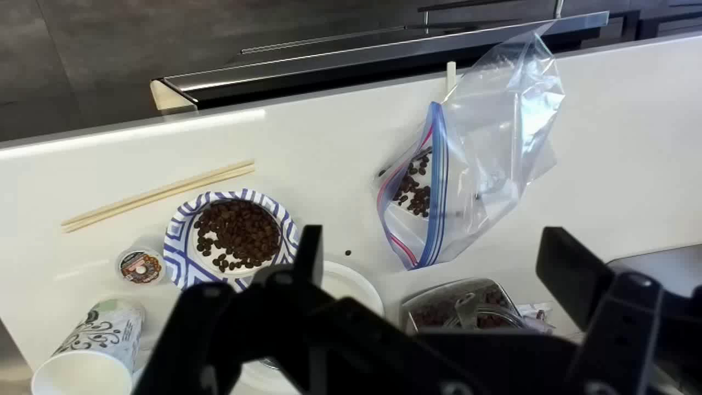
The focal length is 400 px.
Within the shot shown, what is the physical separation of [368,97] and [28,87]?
1032mm

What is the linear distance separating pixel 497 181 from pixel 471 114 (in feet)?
0.270

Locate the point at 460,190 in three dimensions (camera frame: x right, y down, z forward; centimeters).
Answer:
(11.6, -0.9, 43.8)

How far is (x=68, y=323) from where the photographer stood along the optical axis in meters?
0.494

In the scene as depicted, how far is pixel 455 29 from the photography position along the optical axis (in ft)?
1.777

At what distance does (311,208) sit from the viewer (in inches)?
19.95

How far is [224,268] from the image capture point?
50.4 centimetres

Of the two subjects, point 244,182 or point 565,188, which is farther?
point 565,188

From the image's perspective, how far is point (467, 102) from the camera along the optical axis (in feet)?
1.495

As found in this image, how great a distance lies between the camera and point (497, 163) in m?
0.454

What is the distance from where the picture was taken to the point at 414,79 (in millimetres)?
476

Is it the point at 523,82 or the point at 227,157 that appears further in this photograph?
the point at 227,157

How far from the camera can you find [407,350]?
0.259ft

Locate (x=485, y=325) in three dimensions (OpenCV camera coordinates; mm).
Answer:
(159, 153, 489)

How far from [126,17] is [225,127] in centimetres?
79.6

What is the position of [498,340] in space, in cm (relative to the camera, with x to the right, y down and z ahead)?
(3.3, 3.3, 9.3)

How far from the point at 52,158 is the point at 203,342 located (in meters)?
0.445

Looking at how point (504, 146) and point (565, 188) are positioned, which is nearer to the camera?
point (504, 146)

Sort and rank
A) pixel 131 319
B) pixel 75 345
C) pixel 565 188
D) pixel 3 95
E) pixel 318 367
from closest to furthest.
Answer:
pixel 318 367
pixel 75 345
pixel 131 319
pixel 565 188
pixel 3 95

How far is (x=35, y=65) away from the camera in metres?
1.015

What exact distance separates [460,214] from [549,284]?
0.965 ft

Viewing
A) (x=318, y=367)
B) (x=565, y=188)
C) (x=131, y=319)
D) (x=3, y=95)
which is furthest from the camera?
(x=3, y=95)

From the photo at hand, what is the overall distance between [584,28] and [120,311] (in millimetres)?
682
